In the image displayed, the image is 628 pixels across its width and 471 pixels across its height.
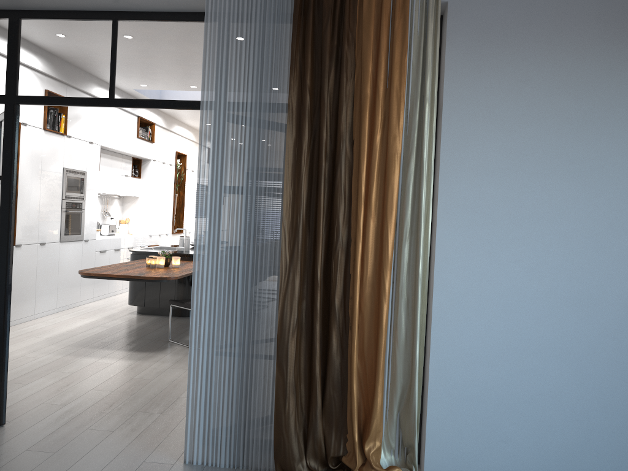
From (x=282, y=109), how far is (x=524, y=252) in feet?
5.15

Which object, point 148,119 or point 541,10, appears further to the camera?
point 148,119

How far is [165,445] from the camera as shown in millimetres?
3367

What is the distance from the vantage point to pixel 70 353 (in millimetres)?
5345

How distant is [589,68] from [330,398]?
7.52ft

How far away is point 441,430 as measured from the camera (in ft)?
10.0

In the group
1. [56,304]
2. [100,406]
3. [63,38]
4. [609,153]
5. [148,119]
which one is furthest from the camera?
[148,119]

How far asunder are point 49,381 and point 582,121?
171 inches

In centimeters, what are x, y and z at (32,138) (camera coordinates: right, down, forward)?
(-342, -100, 662)

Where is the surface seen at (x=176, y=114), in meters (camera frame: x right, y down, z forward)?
(-2.71, -2.11, 10.71)

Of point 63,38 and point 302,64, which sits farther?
point 63,38

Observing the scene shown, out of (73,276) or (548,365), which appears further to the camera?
(73,276)

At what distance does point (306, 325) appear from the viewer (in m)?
2.99

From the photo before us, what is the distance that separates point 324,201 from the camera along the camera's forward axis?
2.96m

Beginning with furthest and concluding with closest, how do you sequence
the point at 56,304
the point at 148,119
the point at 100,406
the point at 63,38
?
the point at 148,119 > the point at 56,304 > the point at 100,406 > the point at 63,38

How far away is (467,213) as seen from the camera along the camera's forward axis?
3038 millimetres

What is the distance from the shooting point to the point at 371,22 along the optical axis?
299cm

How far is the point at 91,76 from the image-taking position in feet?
11.4

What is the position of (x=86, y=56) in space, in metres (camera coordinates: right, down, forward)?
(-1.46, -1.05, 3.48)

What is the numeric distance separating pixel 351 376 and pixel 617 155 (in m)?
1.88

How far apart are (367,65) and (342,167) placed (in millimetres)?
573

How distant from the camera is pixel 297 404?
9.65 feet

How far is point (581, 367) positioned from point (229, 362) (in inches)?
77.3
